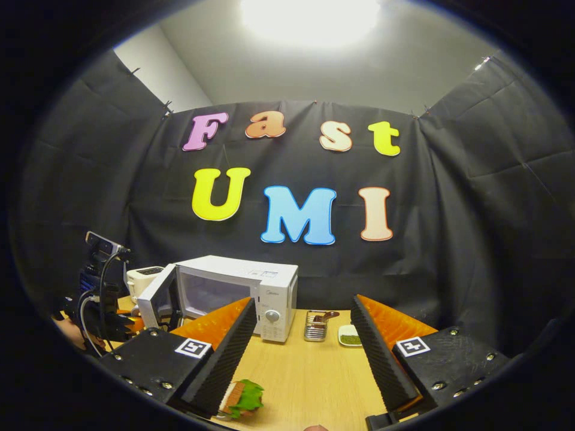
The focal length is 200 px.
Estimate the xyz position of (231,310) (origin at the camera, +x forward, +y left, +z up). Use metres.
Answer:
(0.123, 0.043, -0.080)

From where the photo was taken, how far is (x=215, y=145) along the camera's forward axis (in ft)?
3.299

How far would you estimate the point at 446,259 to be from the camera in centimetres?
66.2

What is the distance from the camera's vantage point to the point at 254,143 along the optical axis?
0.994 meters

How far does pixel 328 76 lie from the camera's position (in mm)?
1636

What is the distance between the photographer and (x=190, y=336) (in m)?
0.080

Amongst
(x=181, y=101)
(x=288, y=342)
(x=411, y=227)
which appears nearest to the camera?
(x=288, y=342)

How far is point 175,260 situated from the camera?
906 millimetres

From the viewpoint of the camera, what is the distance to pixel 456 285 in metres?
0.556

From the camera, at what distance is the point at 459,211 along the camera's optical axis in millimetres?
630

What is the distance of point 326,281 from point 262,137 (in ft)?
3.038

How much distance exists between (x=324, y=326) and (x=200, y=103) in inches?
114.55

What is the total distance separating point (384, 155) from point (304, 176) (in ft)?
1.560

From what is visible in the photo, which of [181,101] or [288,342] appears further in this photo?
[181,101]

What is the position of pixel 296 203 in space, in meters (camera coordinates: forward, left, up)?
(0.918, -0.041, 0.063)

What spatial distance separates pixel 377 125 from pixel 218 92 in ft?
7.313

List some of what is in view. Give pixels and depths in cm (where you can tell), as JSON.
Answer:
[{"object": "sandwich", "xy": [242, 398]}, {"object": "microwave oven", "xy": [254, 287], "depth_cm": 51.0}]

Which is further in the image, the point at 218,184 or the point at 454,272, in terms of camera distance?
the point at 218,184
